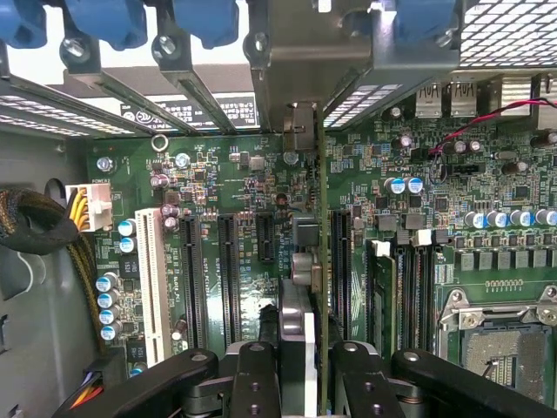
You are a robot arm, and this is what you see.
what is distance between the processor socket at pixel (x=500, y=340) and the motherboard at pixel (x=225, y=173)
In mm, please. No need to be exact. 184 mm
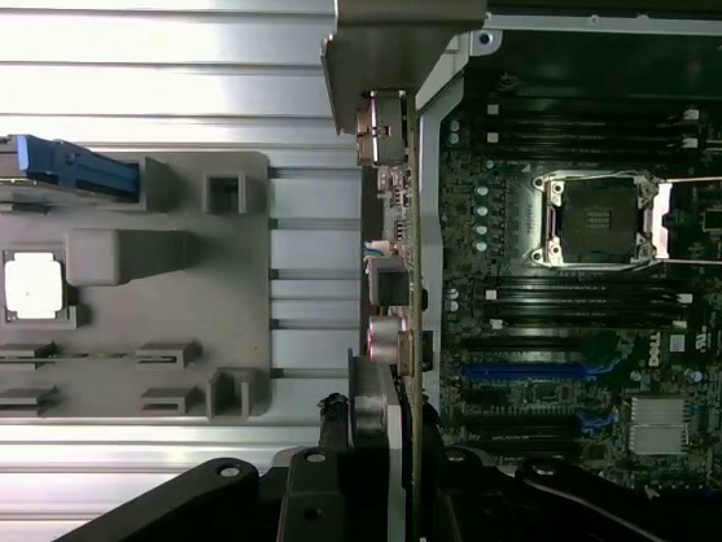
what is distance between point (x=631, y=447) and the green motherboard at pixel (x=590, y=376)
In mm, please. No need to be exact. 70 mm
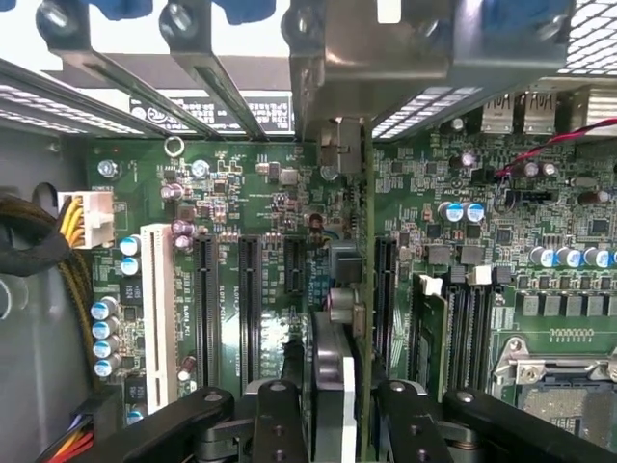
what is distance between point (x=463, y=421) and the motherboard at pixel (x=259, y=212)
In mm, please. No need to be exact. 116 mm
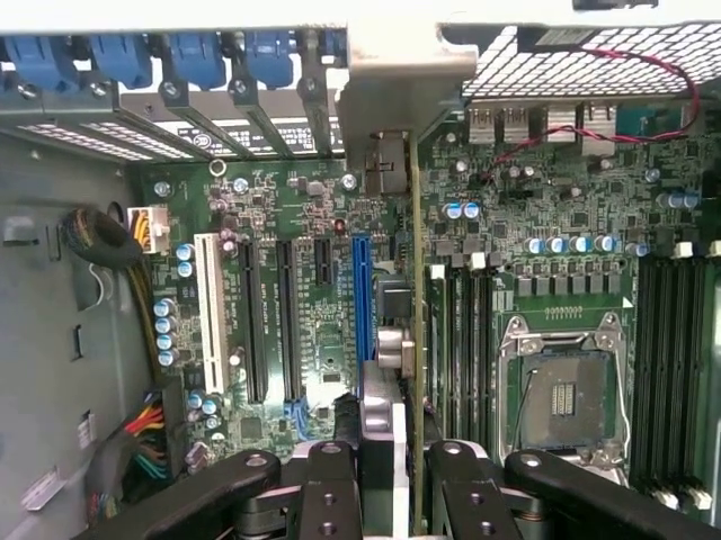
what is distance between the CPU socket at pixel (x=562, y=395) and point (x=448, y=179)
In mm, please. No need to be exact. 142 mm
